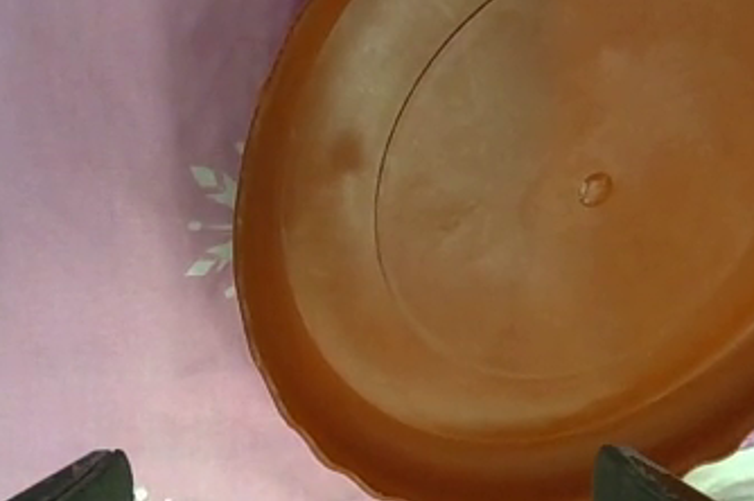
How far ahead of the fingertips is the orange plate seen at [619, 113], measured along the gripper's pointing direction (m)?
0.085
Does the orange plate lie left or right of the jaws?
right
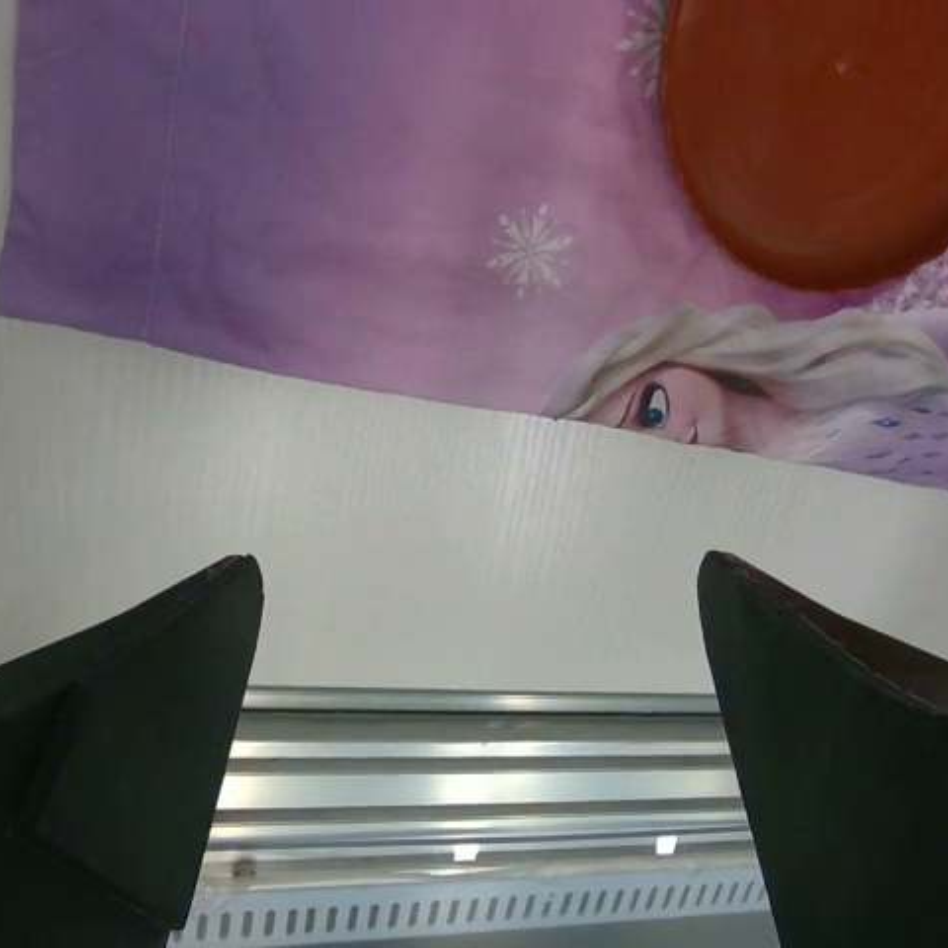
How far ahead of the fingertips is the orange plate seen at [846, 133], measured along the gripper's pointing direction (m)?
0.225
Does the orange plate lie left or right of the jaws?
right
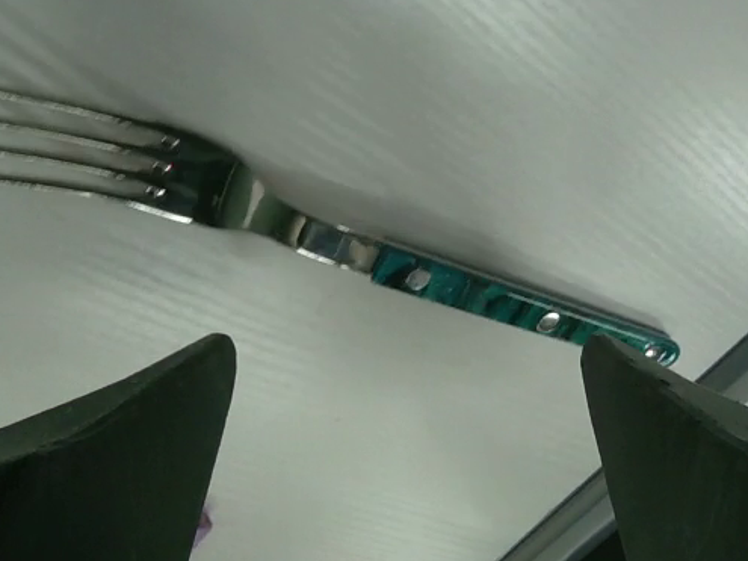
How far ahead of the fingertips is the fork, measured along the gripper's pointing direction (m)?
0.030
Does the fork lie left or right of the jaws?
left
